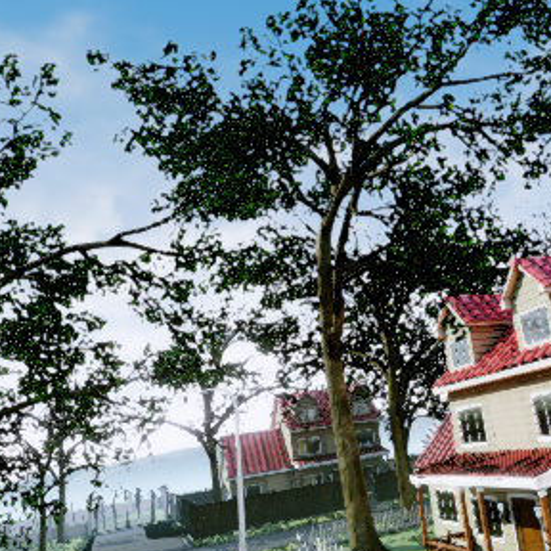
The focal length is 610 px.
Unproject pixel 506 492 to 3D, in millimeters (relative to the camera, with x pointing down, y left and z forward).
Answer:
(7027, -7635, 19552)

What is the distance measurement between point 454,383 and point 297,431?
33844 millimetres

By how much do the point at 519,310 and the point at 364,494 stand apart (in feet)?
47.0

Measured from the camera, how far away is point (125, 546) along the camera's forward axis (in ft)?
169

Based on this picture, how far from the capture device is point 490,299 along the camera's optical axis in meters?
22.5

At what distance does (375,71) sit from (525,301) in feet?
35.0

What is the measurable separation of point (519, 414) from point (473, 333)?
12.0 feet

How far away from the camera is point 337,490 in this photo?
49926 millimetres

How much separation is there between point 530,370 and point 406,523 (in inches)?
792

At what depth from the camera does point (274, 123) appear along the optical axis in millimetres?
31522

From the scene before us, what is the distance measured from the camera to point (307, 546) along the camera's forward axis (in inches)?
1223

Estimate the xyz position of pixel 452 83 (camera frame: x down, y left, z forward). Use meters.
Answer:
(-10.50, -9.76, 31.27)

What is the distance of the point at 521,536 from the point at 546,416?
4314 millimetres

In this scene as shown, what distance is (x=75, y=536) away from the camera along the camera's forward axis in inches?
2588

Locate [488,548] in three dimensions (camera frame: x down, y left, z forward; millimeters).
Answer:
(7704, -6217, 17371)

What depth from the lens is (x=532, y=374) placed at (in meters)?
17.7

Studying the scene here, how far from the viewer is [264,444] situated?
57204mm

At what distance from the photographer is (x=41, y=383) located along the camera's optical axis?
689 inches
